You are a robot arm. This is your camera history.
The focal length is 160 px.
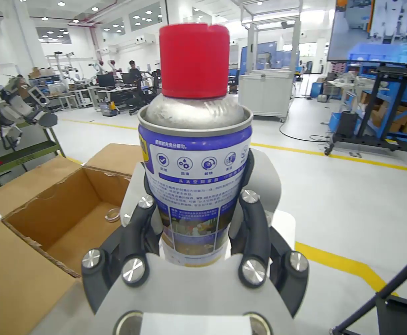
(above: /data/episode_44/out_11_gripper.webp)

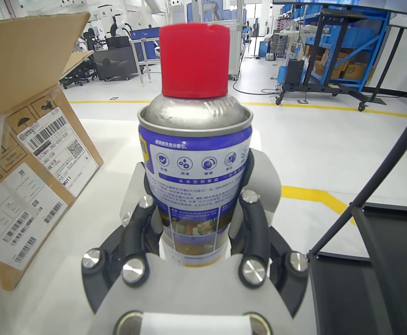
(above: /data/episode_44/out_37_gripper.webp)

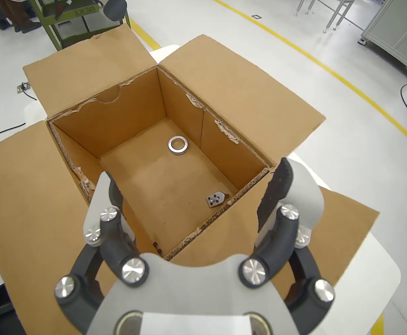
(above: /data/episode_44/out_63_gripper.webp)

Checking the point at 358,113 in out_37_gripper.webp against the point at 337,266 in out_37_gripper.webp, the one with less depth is the point at 337,266 in out_37_gripper.webp.
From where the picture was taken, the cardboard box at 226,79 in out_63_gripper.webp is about 27.5 cm away.
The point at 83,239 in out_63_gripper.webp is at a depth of 18.1 cm.
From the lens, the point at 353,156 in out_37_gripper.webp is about 120.4 cm away.
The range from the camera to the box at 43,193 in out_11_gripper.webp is 39.6 cm.
